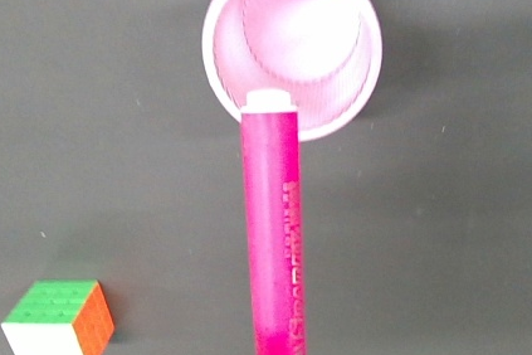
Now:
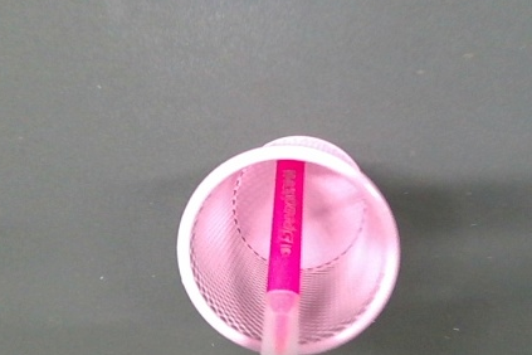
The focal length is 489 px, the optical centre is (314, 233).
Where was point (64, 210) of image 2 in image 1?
[97, 42]
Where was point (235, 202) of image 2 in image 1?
[246, 16]
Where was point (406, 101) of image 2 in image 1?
out of view
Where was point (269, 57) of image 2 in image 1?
out of view
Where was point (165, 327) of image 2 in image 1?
[196, 142]
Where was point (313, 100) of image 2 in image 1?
out of view
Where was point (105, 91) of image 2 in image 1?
out of view
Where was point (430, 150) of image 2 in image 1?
out of view
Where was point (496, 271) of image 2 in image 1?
[479, 73]
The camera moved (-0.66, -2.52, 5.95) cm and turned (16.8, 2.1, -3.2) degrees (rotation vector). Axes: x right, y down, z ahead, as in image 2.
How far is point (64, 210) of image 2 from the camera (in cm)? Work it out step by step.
Match in image 1: (97, 42)
Lens distortion: small
Corrected for the turn = (97, 42) rotated by (-16.8, -2.1, 3.2) degrees = (98, 181)
Shift in x = 98 - 64 = 34 px
Pixels from centre = 98 - 314 = -216 px
Depth = (focal length * move right - pixels from centre * move ahead) / shift = (489 * (-0.66) - (-216) * 5.95) / 34 = (-322.74 - (-1285.2)) / 34 = 962.46 / 34 = 28.3 cm
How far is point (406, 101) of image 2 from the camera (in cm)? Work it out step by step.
Match in image 1: out of view, so can't triangulate
Estimated depth ~ 27.4 cm
